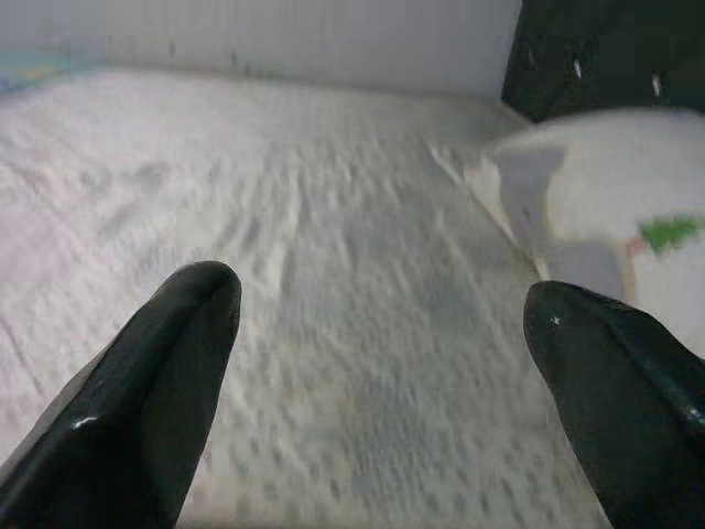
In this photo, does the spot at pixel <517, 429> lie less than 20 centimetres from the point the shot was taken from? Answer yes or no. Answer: No.
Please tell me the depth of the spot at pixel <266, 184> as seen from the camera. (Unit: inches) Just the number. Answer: 27
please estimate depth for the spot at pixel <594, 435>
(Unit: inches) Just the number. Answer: 3
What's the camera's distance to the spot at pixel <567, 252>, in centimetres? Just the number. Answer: 41
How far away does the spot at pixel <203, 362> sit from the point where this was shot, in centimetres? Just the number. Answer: 8
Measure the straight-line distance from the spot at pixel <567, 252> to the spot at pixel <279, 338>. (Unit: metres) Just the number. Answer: 0.27
